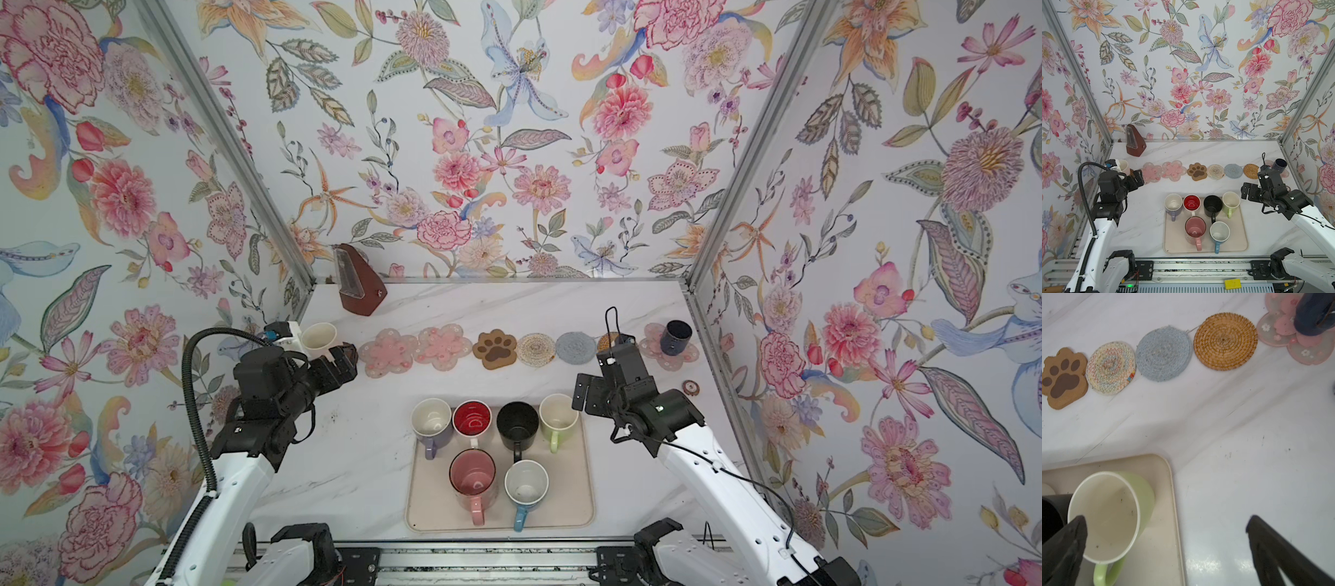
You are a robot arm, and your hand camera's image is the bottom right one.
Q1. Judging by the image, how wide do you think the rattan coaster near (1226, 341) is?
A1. 10.8cm

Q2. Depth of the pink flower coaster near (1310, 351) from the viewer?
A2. 26.2cm

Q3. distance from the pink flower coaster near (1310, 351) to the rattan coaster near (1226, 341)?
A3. 13.1cm

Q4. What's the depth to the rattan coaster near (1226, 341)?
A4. 28.8cm

